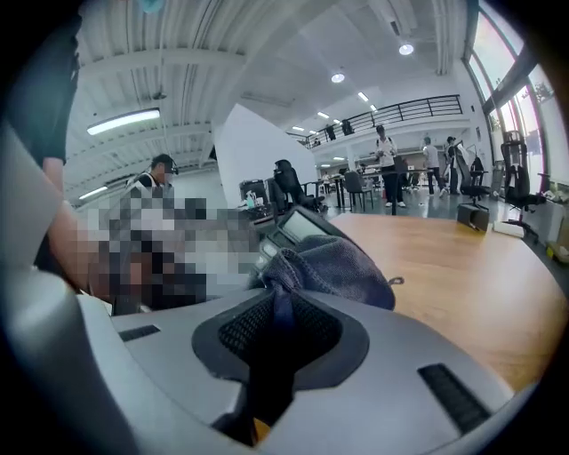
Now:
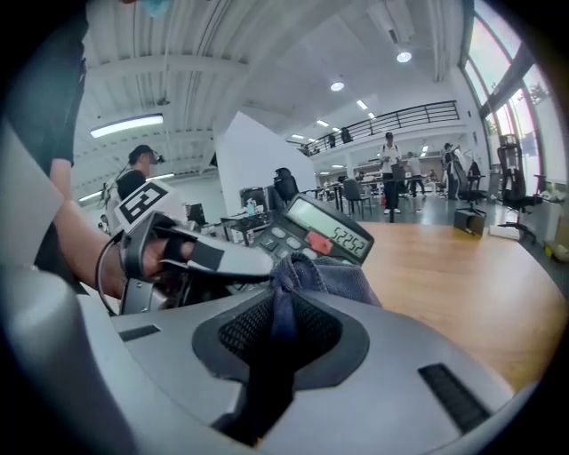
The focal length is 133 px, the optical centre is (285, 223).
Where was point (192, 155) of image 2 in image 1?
[191, 149]
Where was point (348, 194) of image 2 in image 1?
[349, 186]
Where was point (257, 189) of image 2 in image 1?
[257, 182]
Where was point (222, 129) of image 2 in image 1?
[220, 122]
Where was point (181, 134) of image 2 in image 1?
[179, 128]
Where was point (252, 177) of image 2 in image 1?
[252, 168]
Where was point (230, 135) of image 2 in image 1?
[229, 128]
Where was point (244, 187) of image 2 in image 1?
[244, 179]
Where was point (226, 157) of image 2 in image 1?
[225, 150]
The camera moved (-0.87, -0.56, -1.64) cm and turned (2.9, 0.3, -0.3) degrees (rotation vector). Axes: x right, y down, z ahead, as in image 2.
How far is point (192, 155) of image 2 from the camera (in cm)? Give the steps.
In image 1: (191, 149)
Lens distortion: too large to triangulate
Depth by eye ≈ 346.2 cm
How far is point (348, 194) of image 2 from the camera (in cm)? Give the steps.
In image 1: (349, 186)
Lens distortion: small
Without the rotation = (349, 186) rotated by (-2.9, -0.3, 0.3) degrees = (348, 194)
Disparity in x = 348 - 348 = 0 px, too small to triangulate
Depth by eye ≈ 254.4 cm
